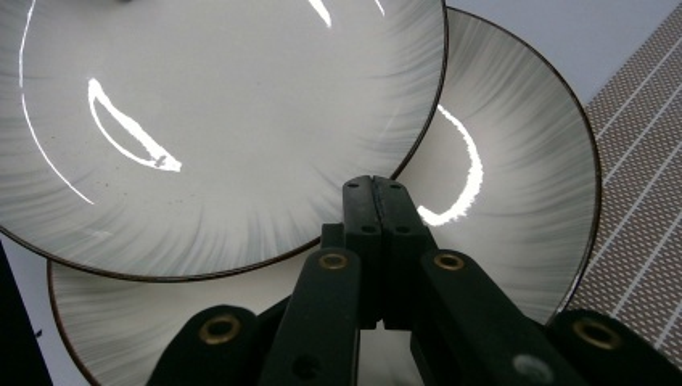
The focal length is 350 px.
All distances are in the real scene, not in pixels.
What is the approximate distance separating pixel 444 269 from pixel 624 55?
18.6cm

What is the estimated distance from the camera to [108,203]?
116mm

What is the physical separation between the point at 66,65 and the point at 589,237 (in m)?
0.188

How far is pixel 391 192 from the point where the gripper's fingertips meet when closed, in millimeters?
23

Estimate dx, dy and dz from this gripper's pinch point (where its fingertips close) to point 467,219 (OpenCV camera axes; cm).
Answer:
(3.6, 0.3, 1.2)

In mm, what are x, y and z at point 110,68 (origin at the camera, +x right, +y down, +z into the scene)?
(-95, -51, 143)

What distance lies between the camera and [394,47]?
0.512 feet

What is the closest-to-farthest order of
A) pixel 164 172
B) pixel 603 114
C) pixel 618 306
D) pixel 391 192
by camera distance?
pixel 391 192, pixel 618 306, pixel 164 172, pixel 603 114

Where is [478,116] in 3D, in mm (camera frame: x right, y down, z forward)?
(56, -31, 142)

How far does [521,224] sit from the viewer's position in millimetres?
111

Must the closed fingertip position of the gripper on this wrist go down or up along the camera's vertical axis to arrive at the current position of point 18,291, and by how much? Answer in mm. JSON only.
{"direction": "down", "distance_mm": 34}

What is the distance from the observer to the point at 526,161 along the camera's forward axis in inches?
4.71

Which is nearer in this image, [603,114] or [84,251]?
[84,251]

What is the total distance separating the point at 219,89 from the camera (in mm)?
157

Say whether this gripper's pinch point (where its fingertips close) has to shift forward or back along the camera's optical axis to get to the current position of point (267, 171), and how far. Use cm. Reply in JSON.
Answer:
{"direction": "forward", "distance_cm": 2.9}

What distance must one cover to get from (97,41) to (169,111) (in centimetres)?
3.9

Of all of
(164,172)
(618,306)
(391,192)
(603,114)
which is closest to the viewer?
(391,192)

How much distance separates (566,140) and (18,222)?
166 mm

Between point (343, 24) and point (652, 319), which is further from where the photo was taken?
point (343, 24)

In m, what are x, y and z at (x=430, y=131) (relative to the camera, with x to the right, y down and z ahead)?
(0.038, -0.026, 0.147)

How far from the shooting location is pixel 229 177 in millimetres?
139

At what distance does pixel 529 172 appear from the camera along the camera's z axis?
0.117 metres

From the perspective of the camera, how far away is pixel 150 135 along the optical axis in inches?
5.56

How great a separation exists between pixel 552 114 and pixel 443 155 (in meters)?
0.040

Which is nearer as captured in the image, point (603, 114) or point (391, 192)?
point (391, 192)

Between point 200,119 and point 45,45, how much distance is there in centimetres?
6.1

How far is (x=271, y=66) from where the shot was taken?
0.531 feet
